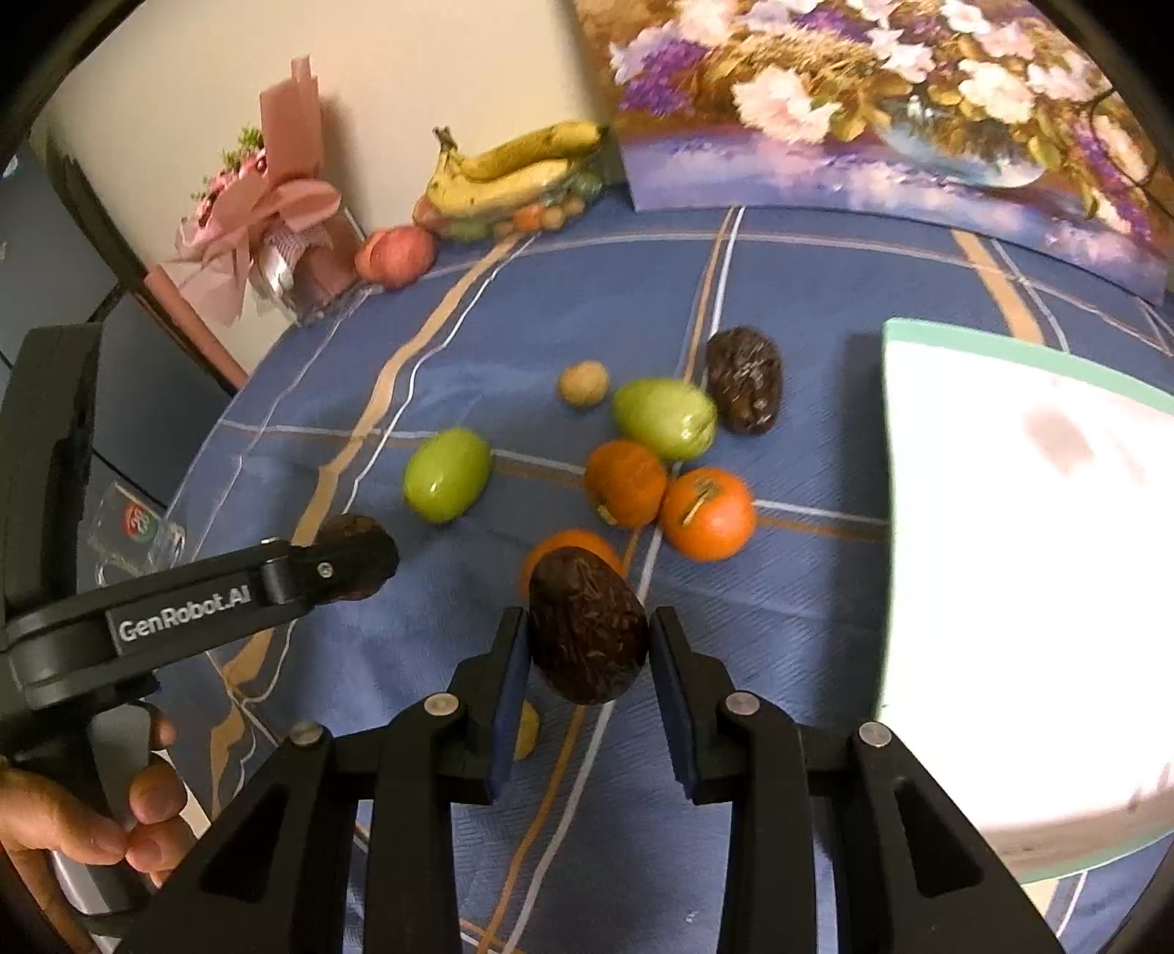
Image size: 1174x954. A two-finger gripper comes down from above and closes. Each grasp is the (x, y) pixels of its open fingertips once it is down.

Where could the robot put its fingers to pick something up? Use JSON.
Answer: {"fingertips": [[417, 558], [501, 420]]}

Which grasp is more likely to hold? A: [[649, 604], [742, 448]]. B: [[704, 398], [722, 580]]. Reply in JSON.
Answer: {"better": "A", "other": "blocked"}

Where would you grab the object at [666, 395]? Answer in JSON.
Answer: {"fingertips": [[580, 479], [779, 503]]}

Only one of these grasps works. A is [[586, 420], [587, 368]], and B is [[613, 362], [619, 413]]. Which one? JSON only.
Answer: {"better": "A", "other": "slips"}

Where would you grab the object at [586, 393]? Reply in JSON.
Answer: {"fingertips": [[555, 392], [620, 385]]}

